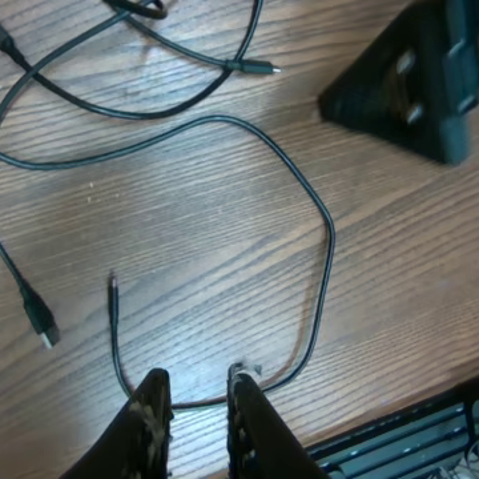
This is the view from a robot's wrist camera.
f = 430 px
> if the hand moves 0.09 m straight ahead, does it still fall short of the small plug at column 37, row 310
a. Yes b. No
a
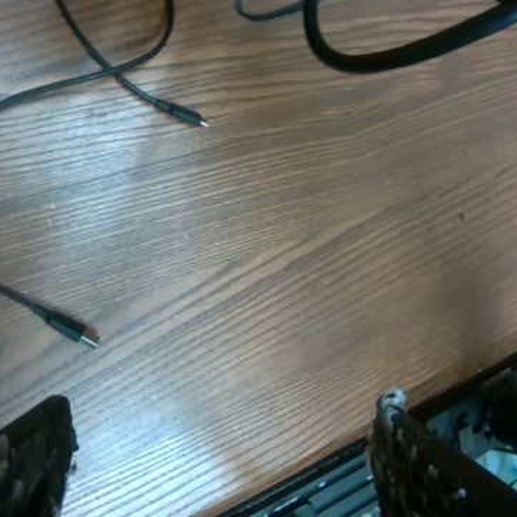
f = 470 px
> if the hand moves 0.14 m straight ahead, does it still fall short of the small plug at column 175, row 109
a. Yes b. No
a
